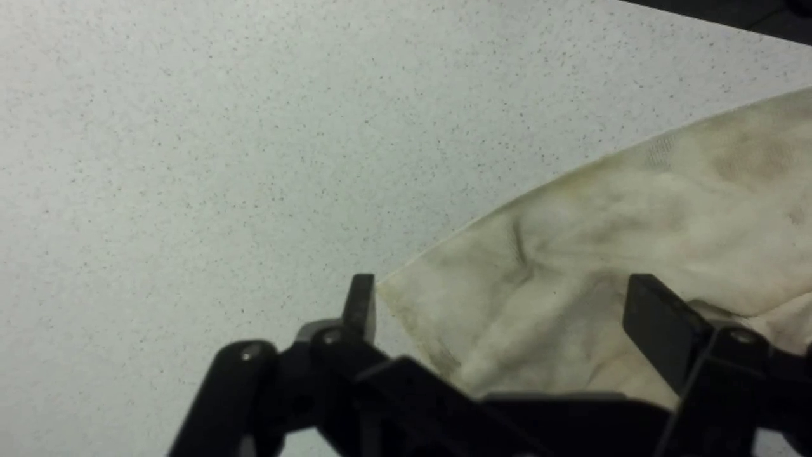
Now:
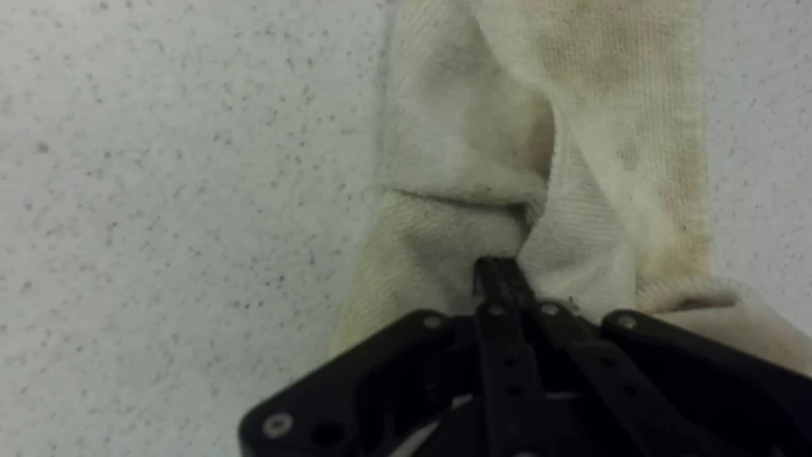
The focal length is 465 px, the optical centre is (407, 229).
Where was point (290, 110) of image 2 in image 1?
[664, 209]
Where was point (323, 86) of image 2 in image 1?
[683, 197]
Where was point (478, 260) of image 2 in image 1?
moved
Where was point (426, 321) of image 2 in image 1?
on the gripper
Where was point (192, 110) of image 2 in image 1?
[615, 210]
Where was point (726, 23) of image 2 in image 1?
out of view
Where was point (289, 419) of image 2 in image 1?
on the gripper
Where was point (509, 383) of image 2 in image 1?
on the gripper
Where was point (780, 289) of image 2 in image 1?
out of view
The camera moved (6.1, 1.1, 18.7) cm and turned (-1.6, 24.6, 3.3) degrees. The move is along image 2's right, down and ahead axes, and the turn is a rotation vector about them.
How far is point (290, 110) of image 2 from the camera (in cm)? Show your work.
Same point in image 1: (664, 209)
Lens distortion: small
Without the rotation = (664, 209) rotated by (1.6, -24.6, -3.3) degrees = (441, 191)
Parallax in x = 441 − 290 = 151 px
Pixels from centre = 441 − 407 = 34 px
Depth = (focal length × move right − pixels from centre × move ahead) / parallax = (465 × 6.1 − 34 × 18.7) / 151 = (2836.5 − 635.8) / 151 = 2200.7 / 151 = 14.6 cm
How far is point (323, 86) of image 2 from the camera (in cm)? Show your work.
Same point in image 1: (683, 197)
Lens distortion: small
Without the rotation = (683, 197) rotated by (1.6, -24.6, -3.3) degrees = (455, 181)
Parallax in x = 455 − 323 = 132 px
Pixels from centre = 455 − 407 = 48 px
Depth = (focal length × move right − pixels from centre × move ahead) / parallax = (465 × 6.1 − 48 × 18.7) / 132 = (2836.5 − 897.6) / 132 = 1938.9 / 132 = 14.7 cm
